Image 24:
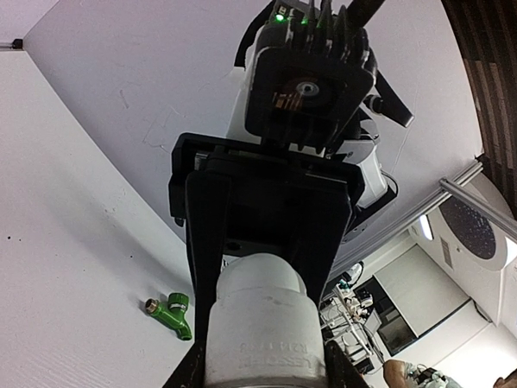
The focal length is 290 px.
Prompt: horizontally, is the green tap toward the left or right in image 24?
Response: left

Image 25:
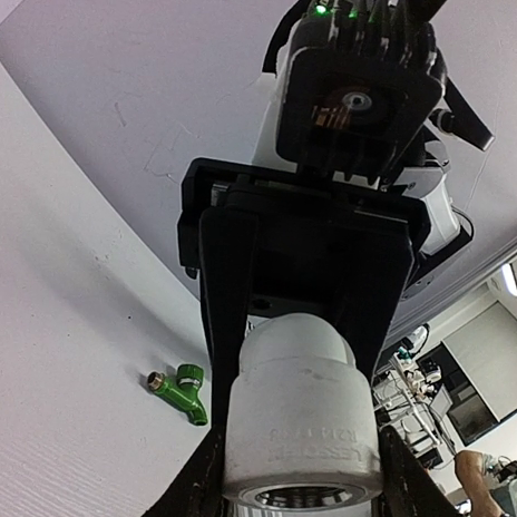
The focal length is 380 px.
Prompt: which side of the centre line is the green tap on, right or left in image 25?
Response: left

